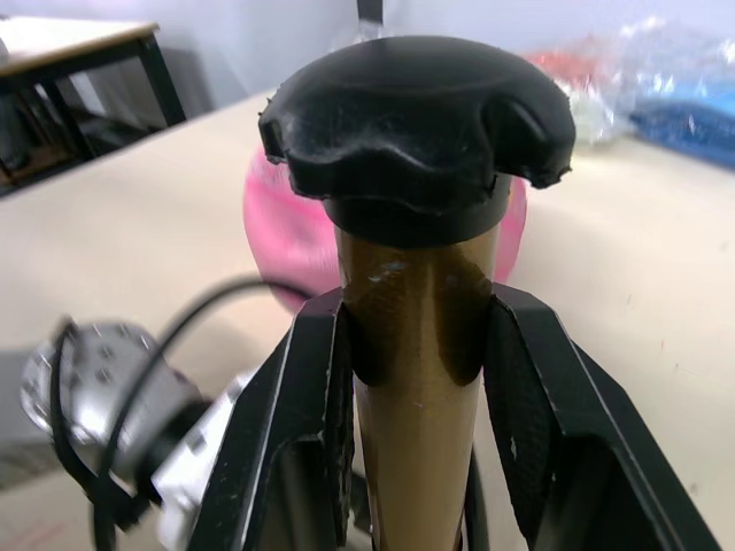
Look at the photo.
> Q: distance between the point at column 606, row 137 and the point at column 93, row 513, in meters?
0.520 m
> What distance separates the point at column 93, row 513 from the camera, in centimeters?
17.0 cm
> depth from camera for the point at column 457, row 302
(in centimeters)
7.6 cm
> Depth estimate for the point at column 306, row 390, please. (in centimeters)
6.3 cm
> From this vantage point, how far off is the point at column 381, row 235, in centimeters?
6.8 cm
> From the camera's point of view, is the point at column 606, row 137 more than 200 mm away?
yes
